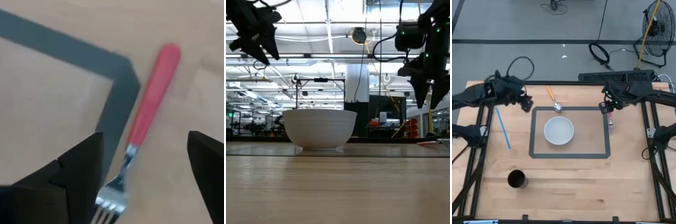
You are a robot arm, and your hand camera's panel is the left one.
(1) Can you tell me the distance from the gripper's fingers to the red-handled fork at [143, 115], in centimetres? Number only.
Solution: 9.5
